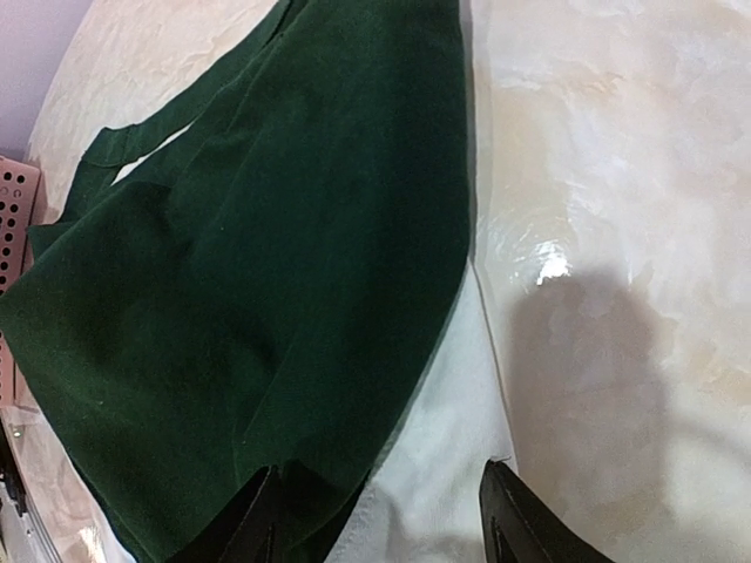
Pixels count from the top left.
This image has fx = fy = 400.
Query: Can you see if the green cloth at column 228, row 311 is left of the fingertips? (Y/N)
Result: Y.
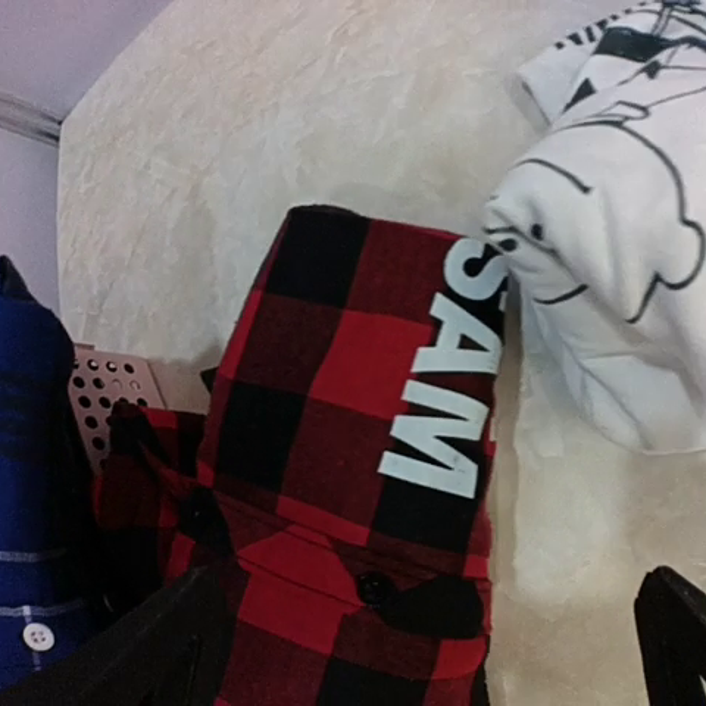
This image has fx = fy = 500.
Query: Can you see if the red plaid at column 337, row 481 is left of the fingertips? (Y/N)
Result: Y.
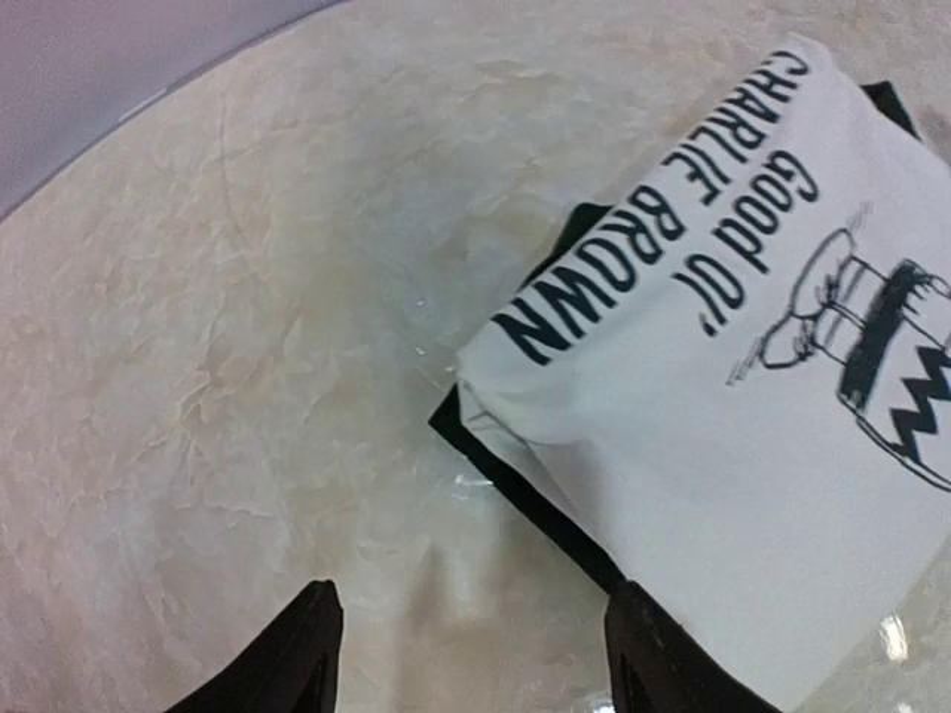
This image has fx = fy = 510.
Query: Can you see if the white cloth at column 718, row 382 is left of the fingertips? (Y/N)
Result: N.
